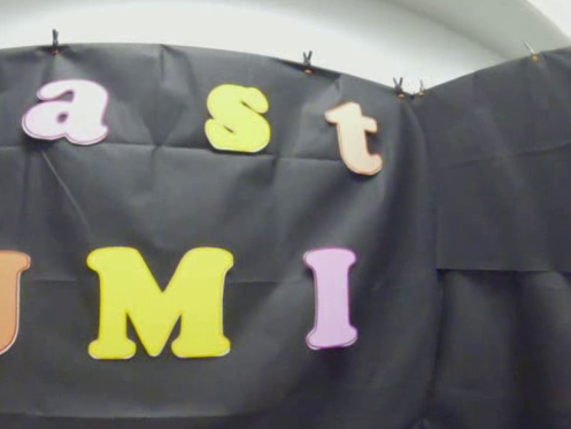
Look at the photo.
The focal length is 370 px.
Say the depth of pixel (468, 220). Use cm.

The camera is 113 cm from pixel (468, 220).

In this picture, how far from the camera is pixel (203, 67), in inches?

42 in from the camera.

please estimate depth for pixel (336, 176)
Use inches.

Its depth is about 45 in.

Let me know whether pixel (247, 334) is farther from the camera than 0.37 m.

Yes.

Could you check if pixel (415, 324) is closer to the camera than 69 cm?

No.

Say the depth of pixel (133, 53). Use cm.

97 cm from the camera.

